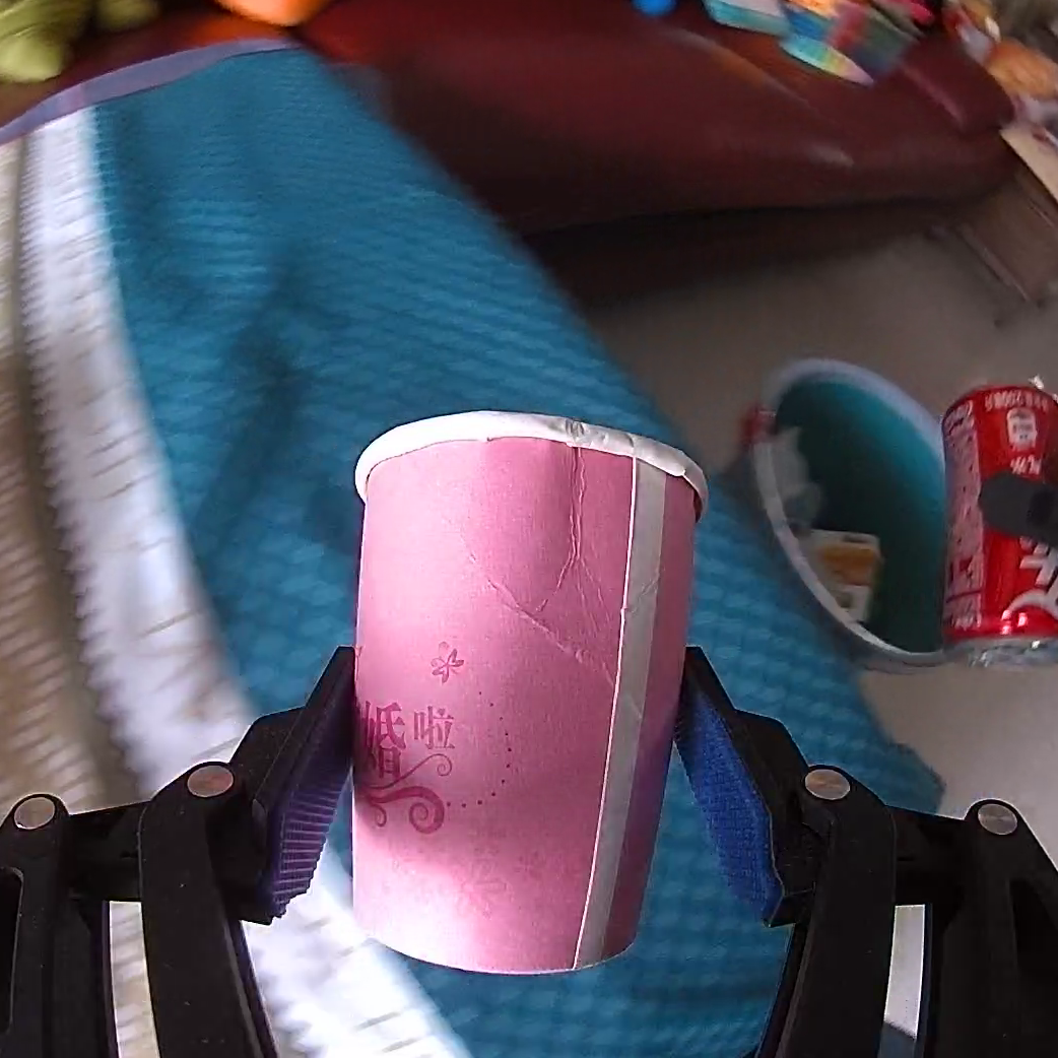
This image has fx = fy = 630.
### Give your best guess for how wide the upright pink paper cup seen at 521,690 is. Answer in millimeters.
53 millimeters.

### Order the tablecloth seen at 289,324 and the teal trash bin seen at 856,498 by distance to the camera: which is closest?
The tablecloth.

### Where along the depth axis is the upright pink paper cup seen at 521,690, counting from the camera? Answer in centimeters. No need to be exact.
9 centimeters.

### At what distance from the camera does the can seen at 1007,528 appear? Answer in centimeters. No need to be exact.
14 centimeters.

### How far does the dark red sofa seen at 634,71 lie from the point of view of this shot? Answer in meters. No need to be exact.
0.60 meters.

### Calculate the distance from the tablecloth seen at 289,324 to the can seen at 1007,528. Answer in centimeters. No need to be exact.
28 centimeters.

